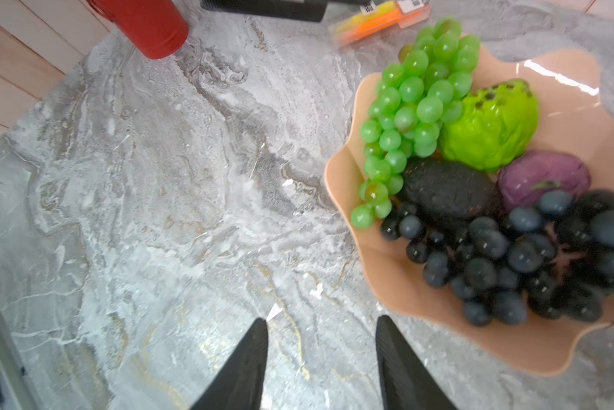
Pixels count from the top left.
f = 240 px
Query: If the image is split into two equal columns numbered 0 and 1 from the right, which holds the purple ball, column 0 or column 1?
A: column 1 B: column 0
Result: B
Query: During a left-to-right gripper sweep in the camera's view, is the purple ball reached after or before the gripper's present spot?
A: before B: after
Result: B
